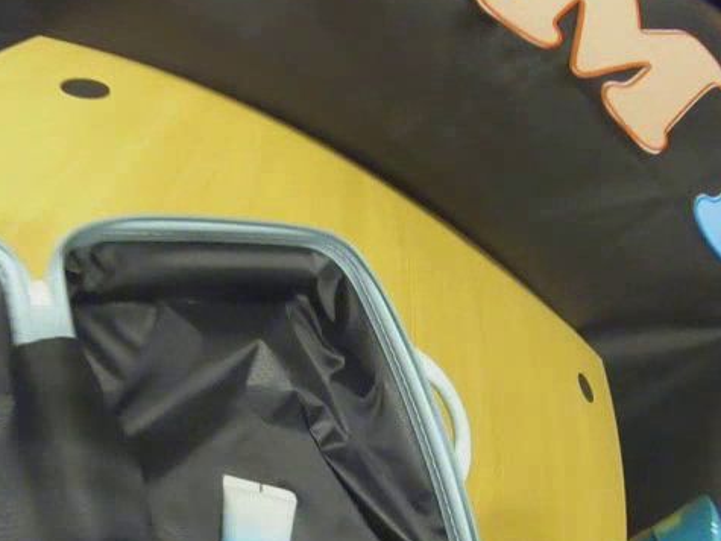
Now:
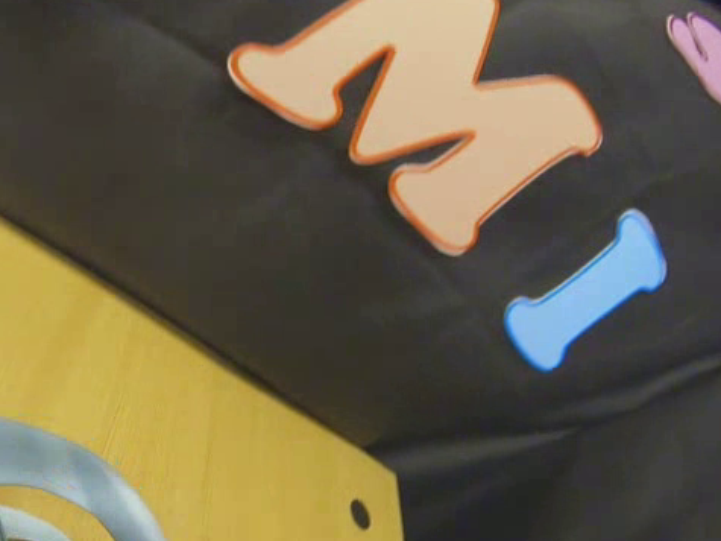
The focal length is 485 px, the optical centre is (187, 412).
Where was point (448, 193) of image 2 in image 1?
[643, 106]
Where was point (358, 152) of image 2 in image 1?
[578, 68]
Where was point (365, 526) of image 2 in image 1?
[590, 399]
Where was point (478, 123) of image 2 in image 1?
[651, 57]
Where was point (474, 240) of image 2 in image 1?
[665, 144]
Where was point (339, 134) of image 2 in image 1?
[562, 54]
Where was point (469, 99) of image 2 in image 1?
[640, 40]
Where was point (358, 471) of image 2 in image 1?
[579, 351]
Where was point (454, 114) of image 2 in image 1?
[634, 49]
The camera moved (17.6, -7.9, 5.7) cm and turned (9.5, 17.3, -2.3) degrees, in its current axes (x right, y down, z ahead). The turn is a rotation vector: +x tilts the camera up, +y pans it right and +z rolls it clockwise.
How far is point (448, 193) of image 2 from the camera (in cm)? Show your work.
Same point in image 1: (643, 106)
Lens distortion: too large to triangulate
Depth ≈ 39.2 cm
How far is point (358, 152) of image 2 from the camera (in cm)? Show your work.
Same point in image 1: (578, 68)
Lens distortion: too large to triangulate
Depth ≈ 37.6 cm
